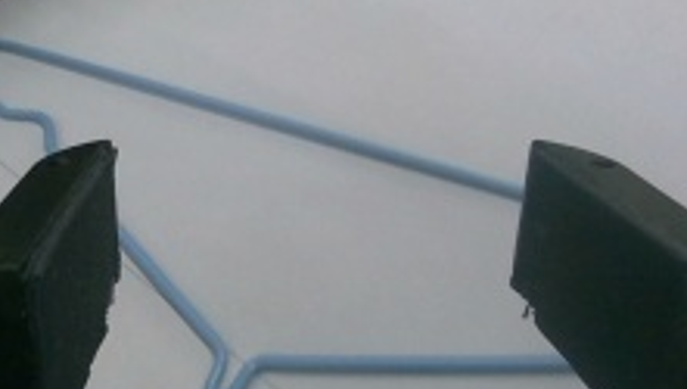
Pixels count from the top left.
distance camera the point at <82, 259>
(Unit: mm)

About 82 mm.

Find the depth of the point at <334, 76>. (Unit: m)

Approximately 0.303 m.

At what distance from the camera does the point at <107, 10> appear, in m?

0.336 m or so.

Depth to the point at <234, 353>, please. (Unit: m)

0.224 m, roughly.

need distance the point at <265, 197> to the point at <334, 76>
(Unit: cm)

Close to 7.3 cm.

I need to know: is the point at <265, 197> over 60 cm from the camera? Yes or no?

no

